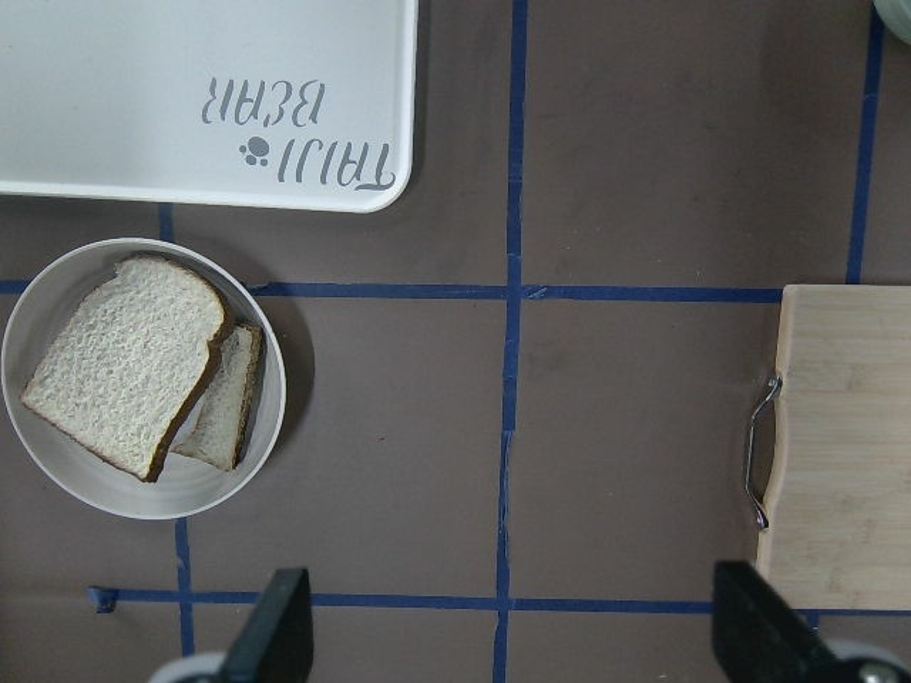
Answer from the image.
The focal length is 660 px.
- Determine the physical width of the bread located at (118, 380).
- 10.5cm
